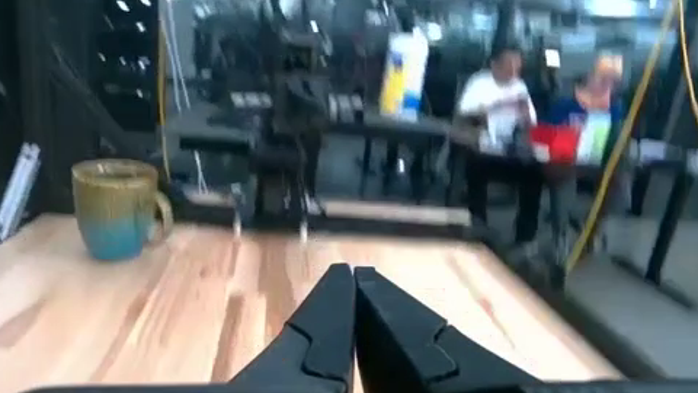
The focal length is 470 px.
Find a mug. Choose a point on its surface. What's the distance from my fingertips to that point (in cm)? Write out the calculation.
Where the fingertips would meet: pixel (360, 283), depth: about 10.9 cm
Mug: pixel (119, 200), depth: about 55.3 cm
Forward = object depth - fingertip depth = 55.3 - 10.9 = 44.4 cm
Right of the fingertips: about -23.9 cm
Down from the fingertips: about -2.1 cm
Distance = sqrt(forward^2 + right^2 + down^2) = sqrt(44.4^2 + (-23.9)^2 + (-2.1)^2) = 50.5 cm
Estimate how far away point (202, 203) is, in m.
0.796
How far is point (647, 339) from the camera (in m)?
2.275
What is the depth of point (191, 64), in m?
3.514
